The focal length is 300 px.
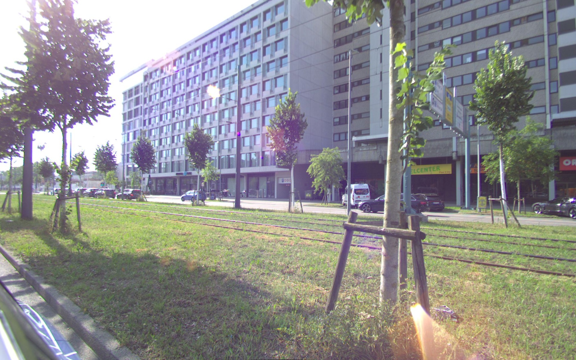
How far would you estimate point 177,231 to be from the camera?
31.5 ft

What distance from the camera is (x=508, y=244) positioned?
24.9 feet

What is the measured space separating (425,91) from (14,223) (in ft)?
46.1

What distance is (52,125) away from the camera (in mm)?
8727

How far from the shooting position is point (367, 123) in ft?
161

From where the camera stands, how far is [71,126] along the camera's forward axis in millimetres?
8999

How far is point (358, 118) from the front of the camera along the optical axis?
166ft

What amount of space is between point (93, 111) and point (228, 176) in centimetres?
4807

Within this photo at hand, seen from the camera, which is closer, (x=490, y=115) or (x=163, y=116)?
(x=490, y=115)

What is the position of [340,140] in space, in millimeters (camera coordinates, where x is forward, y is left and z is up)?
(52718, -10104, 6566)

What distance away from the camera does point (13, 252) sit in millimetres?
6309

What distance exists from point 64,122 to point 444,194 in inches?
1478

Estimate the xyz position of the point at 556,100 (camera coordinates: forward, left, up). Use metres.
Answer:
(34.38, -31.35, 8.70)

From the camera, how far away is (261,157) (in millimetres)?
48450

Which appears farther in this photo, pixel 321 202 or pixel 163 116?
pixel 163 116

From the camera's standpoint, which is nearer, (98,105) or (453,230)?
(98,105)

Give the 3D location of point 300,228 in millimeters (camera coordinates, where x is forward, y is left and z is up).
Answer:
(10154, -566, -1636)

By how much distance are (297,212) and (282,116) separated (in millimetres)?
5450

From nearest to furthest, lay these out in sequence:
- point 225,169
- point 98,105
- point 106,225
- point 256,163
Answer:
point 98,105
point 106,225
point 256,163
point 225,169

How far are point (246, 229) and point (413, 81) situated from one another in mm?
8385

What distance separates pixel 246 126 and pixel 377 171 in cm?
2301

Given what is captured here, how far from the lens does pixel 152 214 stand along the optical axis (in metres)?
15.8

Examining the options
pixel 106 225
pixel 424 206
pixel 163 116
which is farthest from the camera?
pixel 163 116
